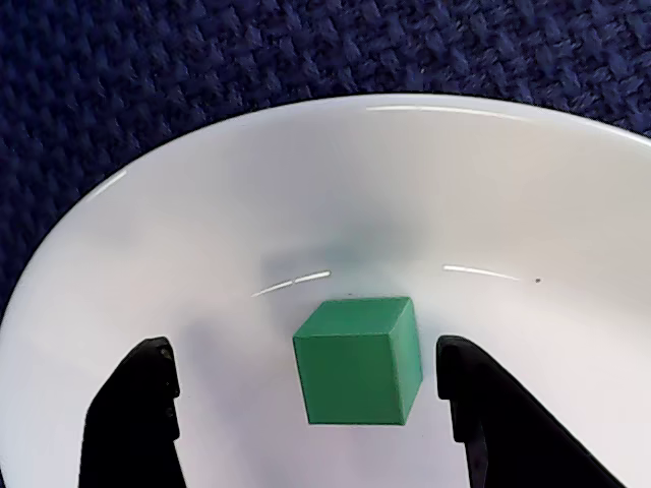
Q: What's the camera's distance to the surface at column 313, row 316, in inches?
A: 4.6
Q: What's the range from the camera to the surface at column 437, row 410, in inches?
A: 5.0
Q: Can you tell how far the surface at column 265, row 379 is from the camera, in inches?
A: 5.5
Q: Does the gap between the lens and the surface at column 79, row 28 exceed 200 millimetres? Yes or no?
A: No.
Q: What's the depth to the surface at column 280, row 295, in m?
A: 0.132
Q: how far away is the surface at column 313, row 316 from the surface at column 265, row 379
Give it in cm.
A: 3.3
